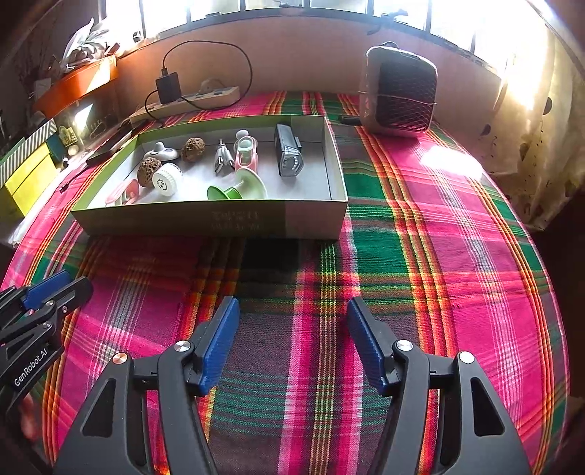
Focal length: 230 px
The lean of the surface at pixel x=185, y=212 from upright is 0°.
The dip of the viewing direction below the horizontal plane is 50°.
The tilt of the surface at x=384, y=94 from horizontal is 84°.
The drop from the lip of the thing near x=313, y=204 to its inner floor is 33mm.
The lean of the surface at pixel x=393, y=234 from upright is 90°.
